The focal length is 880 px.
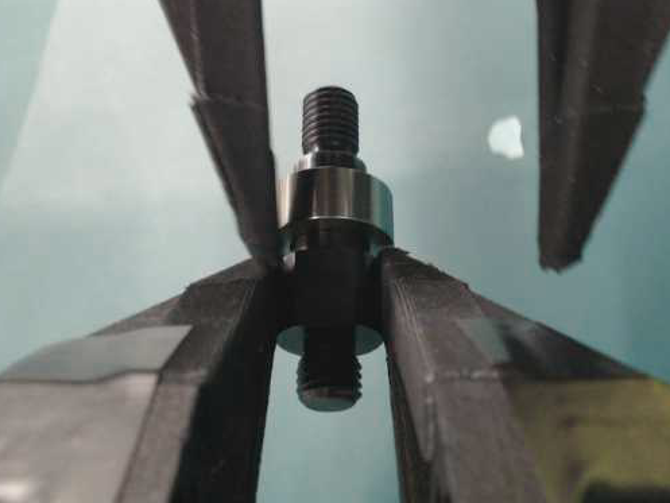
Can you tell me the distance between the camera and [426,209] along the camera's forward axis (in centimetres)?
27.5

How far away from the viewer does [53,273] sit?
278 mm

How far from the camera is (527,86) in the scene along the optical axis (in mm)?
293

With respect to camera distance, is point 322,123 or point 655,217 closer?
point 322,123

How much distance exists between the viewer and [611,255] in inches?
10.23

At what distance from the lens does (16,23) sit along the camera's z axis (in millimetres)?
333

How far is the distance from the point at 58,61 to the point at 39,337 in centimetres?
11.1

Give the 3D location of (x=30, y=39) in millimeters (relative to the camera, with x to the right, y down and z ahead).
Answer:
(-114, -79, 328)

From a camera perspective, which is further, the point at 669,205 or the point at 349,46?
the point at 349,46

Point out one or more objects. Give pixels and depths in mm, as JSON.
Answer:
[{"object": "shaft", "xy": [329, 227], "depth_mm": 158}]

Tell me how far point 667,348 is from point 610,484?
192 millimetres

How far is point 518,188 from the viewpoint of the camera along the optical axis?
10.82 inches

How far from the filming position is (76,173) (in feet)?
0.973

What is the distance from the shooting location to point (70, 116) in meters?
0.309

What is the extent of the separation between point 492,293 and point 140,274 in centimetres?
10.8

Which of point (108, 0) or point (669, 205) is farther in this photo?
point (108, 0)

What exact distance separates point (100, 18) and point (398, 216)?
14.3 centimetres

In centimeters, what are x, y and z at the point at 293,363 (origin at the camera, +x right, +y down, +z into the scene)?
(-1.2, 3.3, 25.6)
